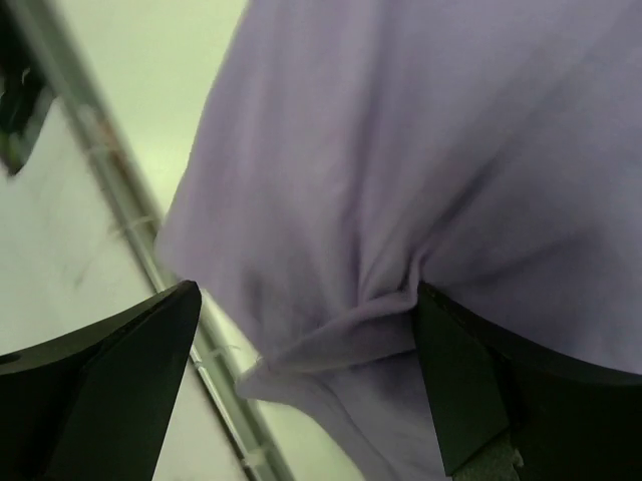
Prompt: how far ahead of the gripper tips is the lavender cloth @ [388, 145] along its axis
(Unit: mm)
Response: 32

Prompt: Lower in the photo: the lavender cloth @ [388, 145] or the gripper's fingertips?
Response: the gripper's fingertips

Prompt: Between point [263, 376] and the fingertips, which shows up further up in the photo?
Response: the fingertips

